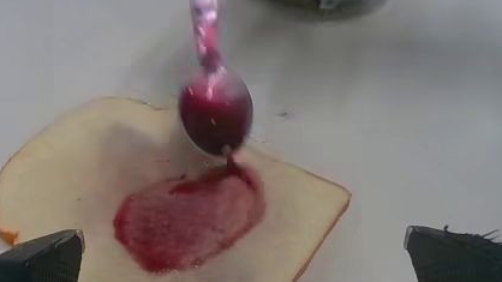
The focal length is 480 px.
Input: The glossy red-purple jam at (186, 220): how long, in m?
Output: 0.064 meters
